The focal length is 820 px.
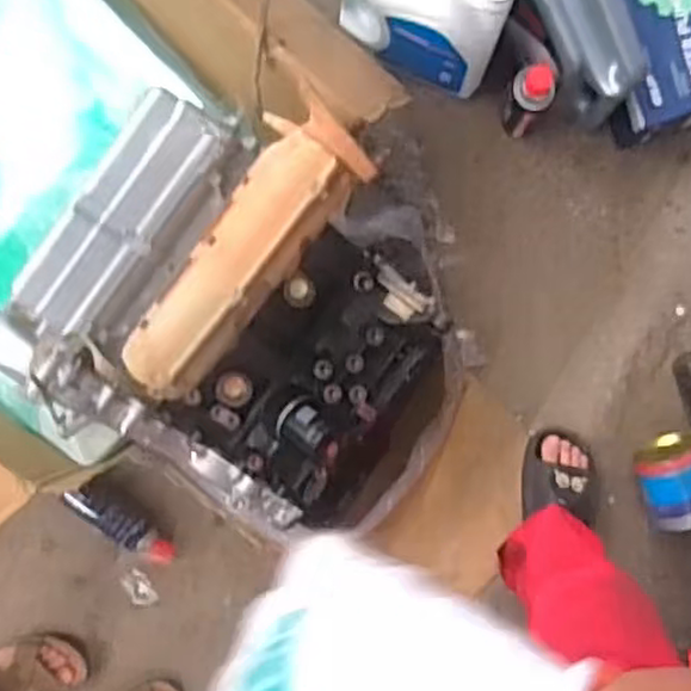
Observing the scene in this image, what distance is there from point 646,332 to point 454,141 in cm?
42.5

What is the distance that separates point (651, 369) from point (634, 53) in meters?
0.462

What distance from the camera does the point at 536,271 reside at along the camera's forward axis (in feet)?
4.272

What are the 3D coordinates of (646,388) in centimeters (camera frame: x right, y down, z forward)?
(49.0, 7.4, 127.9)

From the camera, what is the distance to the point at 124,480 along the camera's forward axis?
1.288m

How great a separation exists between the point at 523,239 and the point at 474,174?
132mm

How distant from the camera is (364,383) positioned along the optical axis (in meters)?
1.089

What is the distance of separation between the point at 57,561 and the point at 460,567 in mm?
644

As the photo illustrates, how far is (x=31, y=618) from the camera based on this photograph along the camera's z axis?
4.440 feet

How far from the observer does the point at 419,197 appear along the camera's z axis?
1.350 m

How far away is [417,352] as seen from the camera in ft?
3.761

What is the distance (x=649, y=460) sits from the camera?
121.2 cm

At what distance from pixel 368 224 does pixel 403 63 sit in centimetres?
26.6

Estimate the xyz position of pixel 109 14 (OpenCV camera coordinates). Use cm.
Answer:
(-29.3, -41.2, 120.6)

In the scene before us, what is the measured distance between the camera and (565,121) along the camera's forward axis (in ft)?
4.268

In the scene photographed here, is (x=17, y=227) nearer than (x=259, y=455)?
No

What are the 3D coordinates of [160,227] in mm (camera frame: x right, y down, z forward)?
(-201, -123, 1006)

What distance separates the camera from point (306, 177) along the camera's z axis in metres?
0.914

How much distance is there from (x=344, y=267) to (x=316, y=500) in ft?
1.019
